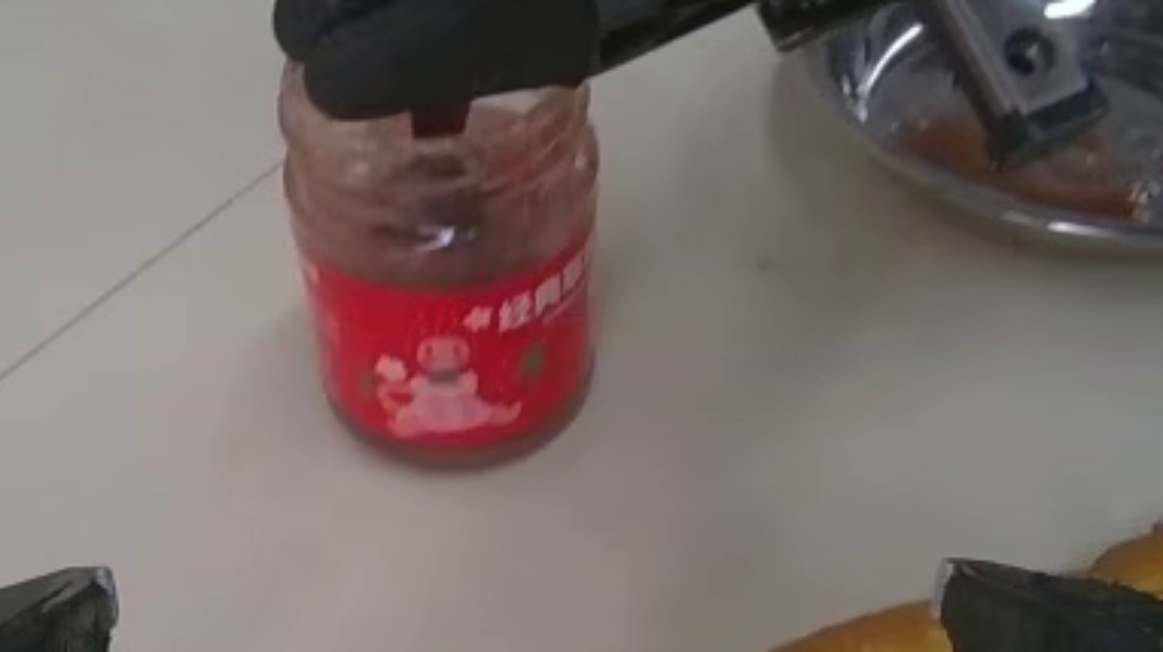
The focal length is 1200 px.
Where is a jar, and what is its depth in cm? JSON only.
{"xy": [446, 245], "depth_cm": 19.8}
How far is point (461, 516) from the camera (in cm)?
24.0
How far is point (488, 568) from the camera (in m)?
0.23
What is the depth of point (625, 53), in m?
0.17
